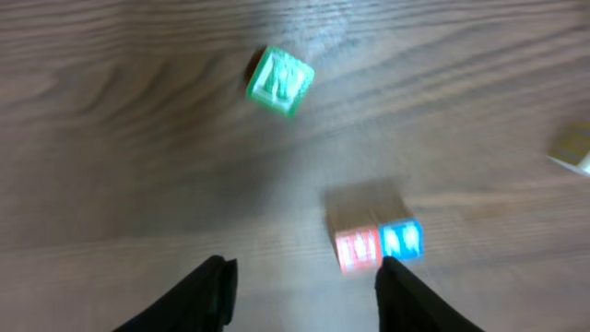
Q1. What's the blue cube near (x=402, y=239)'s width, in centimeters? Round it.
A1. Around 3 centimeters across.

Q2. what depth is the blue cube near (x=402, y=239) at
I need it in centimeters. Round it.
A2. Approximately 21 centimeters.

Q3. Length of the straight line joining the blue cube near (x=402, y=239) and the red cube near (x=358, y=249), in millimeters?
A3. approx 31 millimeters

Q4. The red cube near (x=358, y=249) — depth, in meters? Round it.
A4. 0.20 meters or so.

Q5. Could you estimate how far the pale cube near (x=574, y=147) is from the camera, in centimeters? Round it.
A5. It's roughly 21 centimeters from the lens.

